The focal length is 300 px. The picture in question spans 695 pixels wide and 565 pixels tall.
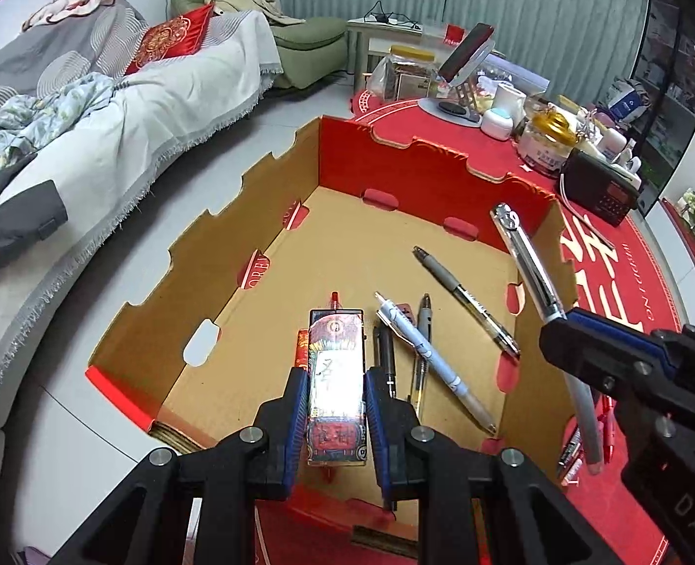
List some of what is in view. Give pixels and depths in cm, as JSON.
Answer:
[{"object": "open cardboard box", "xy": [264, 260], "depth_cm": 26.5}, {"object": "small red patterned box", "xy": [335, 359], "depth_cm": 12.1}]

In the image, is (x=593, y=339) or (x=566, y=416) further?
(x=566, y=416)

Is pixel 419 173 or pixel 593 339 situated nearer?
pixel 593 339

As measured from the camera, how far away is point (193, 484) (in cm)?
5.7

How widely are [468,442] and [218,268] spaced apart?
0.224 meters

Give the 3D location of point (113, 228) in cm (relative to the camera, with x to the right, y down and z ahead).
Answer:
(-64.1, -16.2, 64.2)

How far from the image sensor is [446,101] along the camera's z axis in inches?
22.55

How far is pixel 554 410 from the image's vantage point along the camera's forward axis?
134mm

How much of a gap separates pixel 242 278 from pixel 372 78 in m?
0.768

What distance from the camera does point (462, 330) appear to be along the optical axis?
0.778 ft

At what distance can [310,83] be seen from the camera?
1.517m

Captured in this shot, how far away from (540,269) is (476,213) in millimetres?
193

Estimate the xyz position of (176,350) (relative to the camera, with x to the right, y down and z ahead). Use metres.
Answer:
(-0.121, 0.047, 0.185)

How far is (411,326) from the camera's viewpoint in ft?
0.678

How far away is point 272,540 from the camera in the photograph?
13.7cm

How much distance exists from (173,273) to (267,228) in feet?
0.366

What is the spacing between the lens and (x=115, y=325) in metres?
0.126

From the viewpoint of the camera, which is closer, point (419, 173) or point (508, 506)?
point (508, 506)
